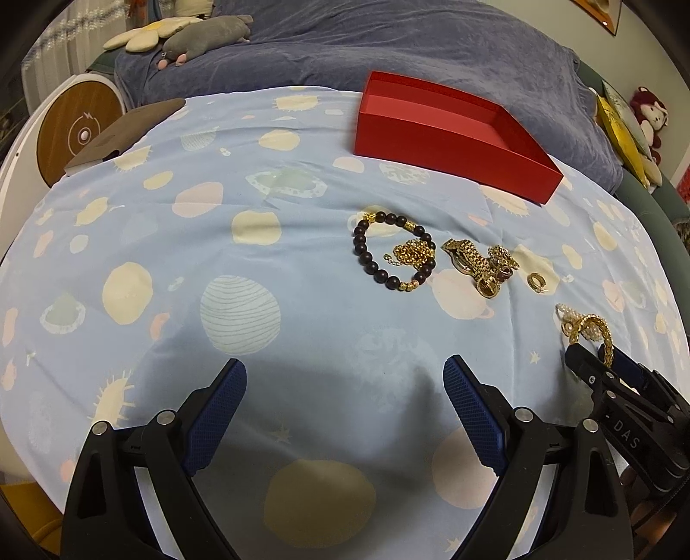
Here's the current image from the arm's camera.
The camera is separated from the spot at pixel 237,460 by 101 mm.
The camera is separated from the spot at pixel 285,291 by 154 mm.
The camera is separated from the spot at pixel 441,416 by 124 mm.
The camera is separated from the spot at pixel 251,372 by 127 mm.
